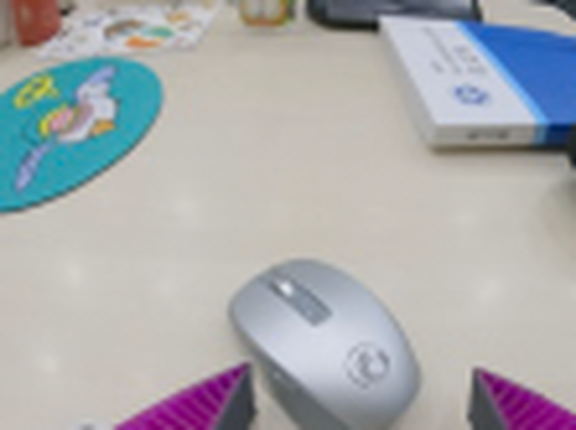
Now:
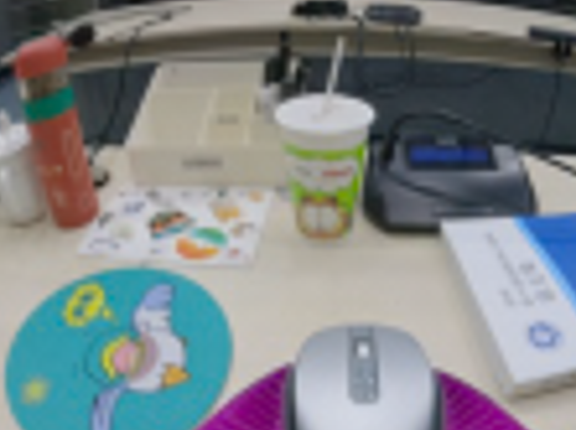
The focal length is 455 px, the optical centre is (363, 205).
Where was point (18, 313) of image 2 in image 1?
out of view
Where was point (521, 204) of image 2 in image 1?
[464, 12]
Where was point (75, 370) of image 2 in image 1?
[13, 139]
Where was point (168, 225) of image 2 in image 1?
[122, 29]
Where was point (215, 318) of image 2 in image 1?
[150, 84]
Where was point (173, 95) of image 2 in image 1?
out of view
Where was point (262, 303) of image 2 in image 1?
[197, 73]
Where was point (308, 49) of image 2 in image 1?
out of view
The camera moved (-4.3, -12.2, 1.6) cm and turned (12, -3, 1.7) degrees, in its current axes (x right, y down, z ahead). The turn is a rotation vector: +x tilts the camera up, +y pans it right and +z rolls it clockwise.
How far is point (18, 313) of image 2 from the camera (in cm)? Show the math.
In image 1: out of view, so can't triangulate
Depth by eye ≈ 34.5 cm
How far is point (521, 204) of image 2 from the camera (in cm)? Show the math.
In image 1: (464, 12)
Lens distortion: too large to triangulate
Depth by eye ≈ 50.8 cm
